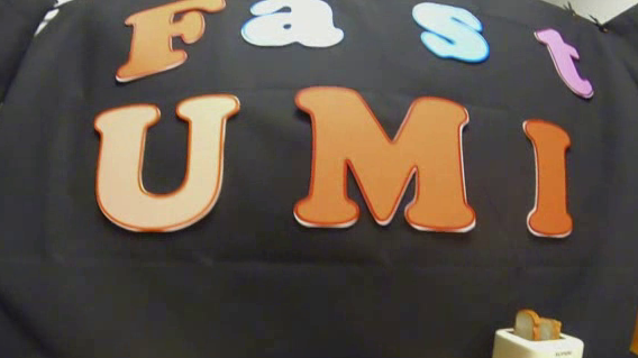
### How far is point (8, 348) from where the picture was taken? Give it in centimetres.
49.9 cm.

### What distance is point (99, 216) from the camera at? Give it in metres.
0.636 m.

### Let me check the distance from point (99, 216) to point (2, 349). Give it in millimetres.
455 mm.

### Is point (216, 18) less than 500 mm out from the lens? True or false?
False.

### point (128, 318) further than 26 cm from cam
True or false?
True.

